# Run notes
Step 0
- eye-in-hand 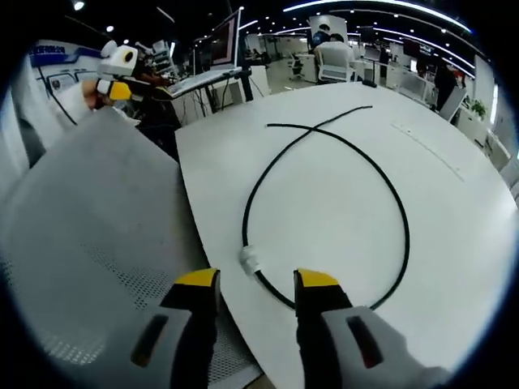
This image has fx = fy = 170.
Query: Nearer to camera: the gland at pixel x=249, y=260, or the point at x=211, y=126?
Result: That's the gland at pixel x=249, y=260.
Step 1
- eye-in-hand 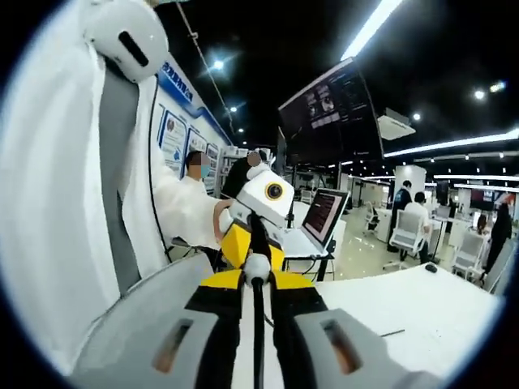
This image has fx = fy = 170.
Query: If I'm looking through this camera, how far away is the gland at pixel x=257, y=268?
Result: Roughly 118 millimeters from the viewpoint.
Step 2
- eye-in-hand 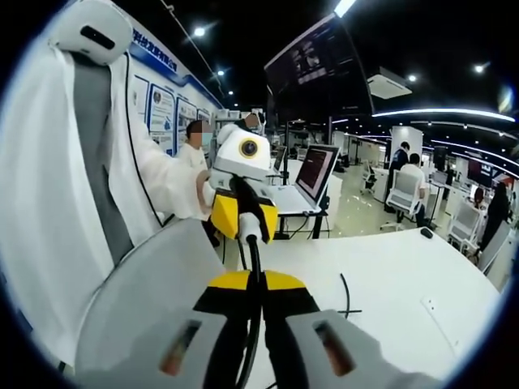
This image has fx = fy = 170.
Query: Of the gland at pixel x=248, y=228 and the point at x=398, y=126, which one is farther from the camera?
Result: The point at x=398, y=126 is further away.
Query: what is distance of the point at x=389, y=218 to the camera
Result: Estimated at 2557 millimeters.
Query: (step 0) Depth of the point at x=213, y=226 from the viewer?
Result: About 239 millimeters.
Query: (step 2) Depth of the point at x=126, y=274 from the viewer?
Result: Close to 169 millimeters.
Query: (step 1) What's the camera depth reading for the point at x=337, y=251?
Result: The point at x=337, y=251 sits about 2041 millimeters away.
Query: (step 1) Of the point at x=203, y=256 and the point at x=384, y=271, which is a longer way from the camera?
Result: The point at x=384, y=271 is the farther one.
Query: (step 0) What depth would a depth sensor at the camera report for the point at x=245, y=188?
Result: 280 millimeters.
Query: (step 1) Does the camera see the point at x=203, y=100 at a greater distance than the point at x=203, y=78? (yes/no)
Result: Yes
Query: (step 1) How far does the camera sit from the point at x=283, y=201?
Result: The camera is 252 millimeters from the point at x=283, y=201.
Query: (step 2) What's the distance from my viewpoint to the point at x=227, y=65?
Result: The camera is 2454 millimeters from the point at x=227, y=65.
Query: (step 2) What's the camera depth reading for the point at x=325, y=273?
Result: The point at x=325, y=273 sits about 478 millimeters away.
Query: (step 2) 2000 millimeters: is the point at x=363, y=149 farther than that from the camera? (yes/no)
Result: Yes
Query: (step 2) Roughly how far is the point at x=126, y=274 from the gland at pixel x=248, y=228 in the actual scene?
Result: The distance is about 203 millimeters.
